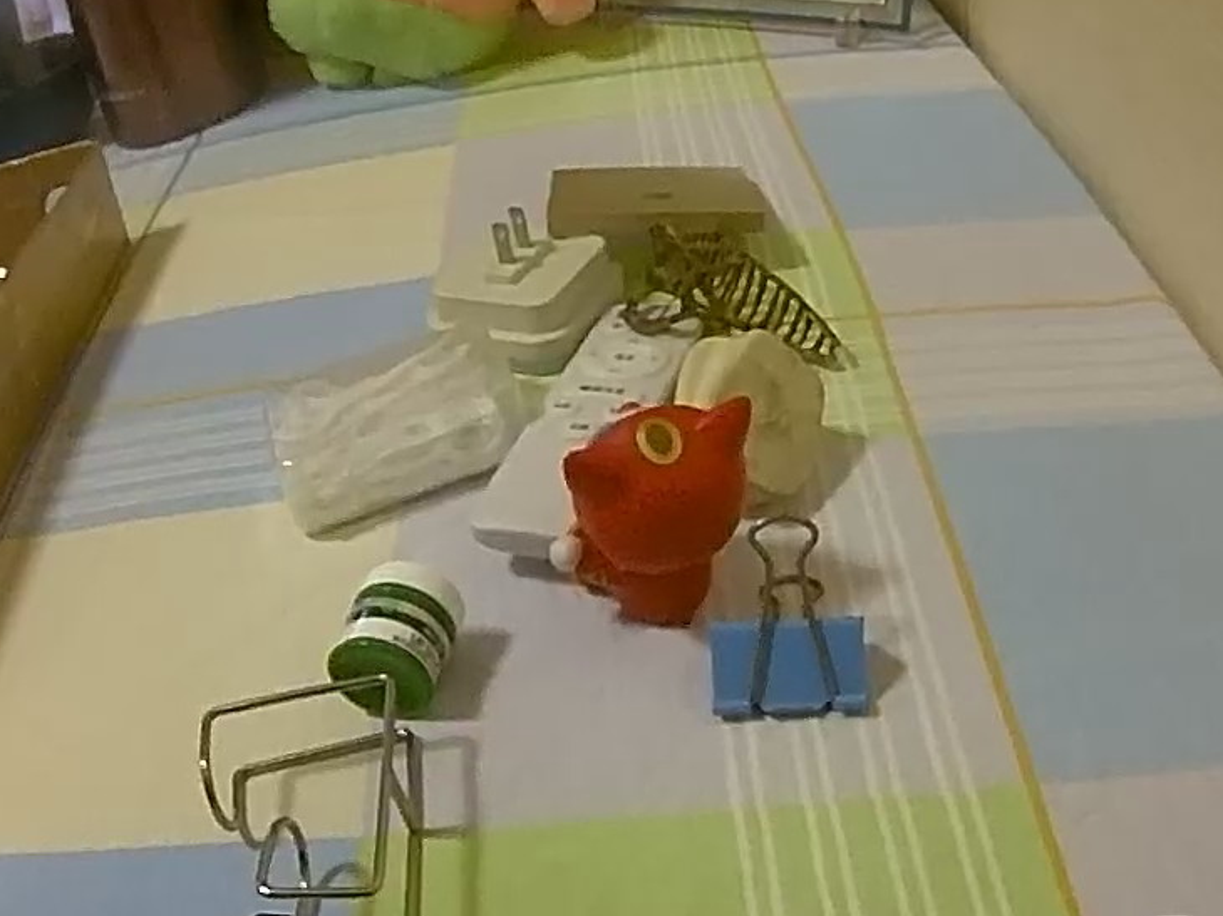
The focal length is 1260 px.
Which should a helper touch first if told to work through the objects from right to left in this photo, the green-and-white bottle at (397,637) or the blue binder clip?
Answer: the blue binder clip
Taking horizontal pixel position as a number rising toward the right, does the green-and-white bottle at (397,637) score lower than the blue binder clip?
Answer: yes
